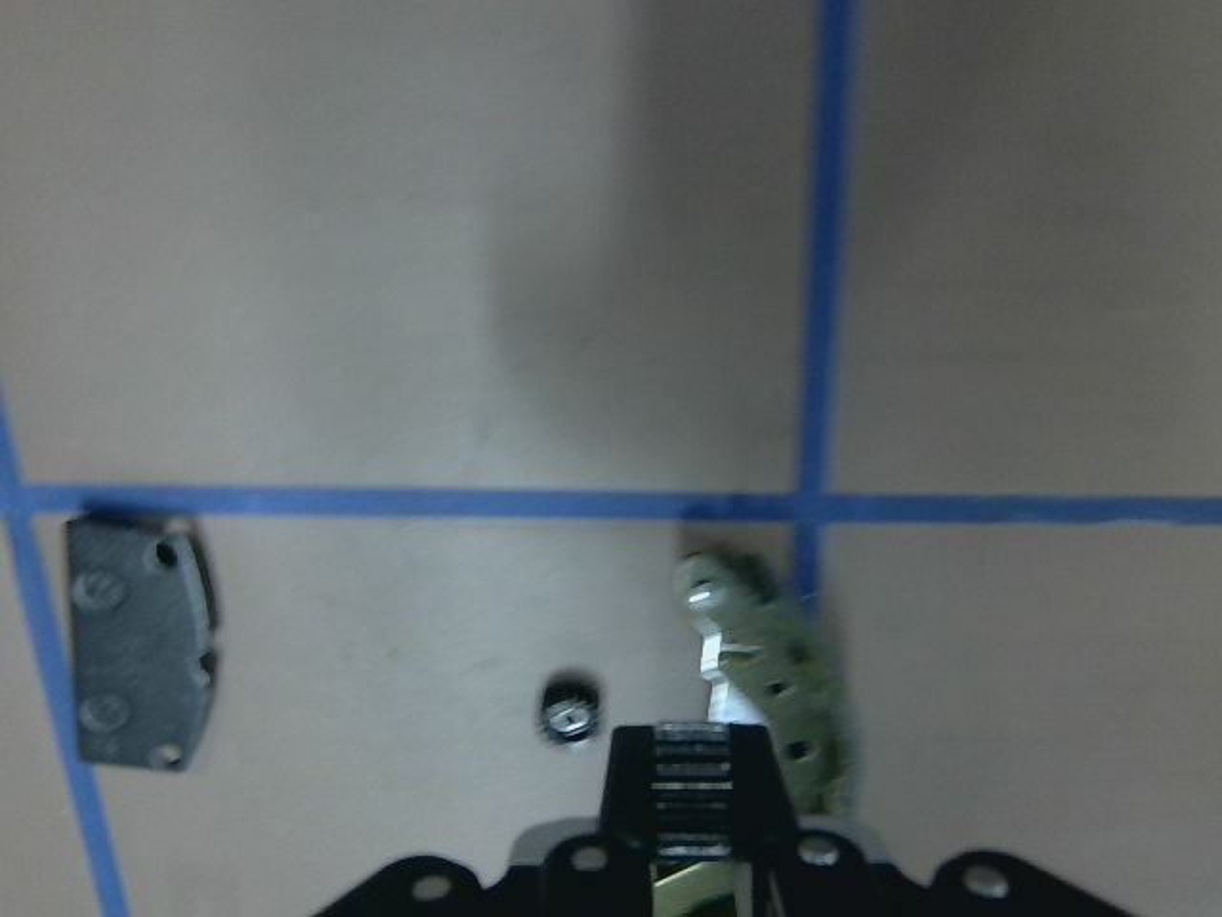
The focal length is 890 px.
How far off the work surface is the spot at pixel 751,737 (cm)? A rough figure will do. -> 12 centimeters
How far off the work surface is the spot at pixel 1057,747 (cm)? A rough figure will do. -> 0 centimeters
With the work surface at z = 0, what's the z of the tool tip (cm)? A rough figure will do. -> 11 centimeters
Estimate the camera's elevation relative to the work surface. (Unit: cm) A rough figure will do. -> 23 centimeters
